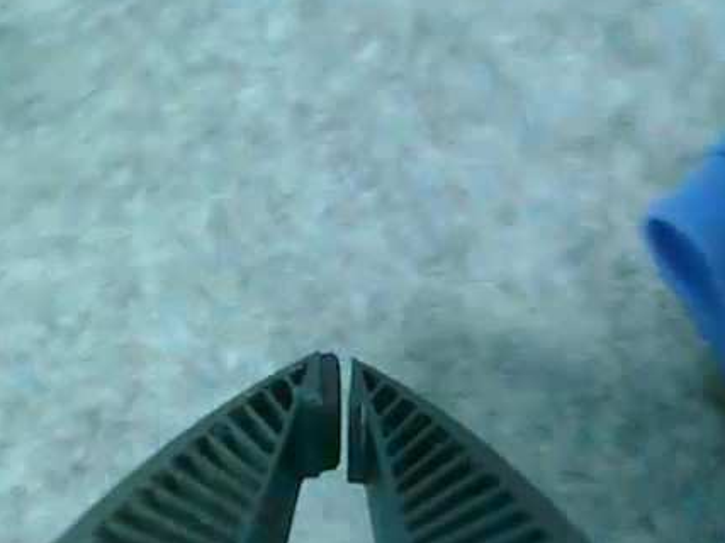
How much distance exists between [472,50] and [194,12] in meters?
0.067

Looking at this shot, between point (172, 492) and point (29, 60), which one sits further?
point (29, 60)

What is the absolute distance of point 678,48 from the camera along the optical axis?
0.559ft

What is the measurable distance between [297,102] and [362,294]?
0.048m

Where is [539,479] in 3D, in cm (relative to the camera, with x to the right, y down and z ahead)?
(3.4, 4.1, 14.9)

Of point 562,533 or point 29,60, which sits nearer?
point 562,533

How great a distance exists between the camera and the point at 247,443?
109 mm

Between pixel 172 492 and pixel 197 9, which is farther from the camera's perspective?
pixel 197 9

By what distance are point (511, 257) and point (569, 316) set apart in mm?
17

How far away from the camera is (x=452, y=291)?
0.161m

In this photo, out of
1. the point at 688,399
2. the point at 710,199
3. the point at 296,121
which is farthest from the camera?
the point at 296,121

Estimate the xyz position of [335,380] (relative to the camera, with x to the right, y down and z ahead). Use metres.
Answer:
(-0.005, 0.018, 0.129)

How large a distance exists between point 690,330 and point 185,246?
108mm

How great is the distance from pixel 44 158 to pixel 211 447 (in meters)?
0.099

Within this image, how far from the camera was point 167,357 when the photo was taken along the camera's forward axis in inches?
6.41

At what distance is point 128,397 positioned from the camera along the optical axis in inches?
6.35

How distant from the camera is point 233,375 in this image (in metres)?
0.161

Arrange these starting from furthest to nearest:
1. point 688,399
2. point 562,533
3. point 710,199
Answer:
point 688,399, point 710,199, point 562,533

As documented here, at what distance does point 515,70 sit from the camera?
0.567 ft

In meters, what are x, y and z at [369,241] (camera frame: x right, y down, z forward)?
(0.001, -0.006, 0.166)

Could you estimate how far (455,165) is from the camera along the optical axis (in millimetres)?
168

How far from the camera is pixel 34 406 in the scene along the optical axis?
16.2cm

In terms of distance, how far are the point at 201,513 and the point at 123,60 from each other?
0.124 metres
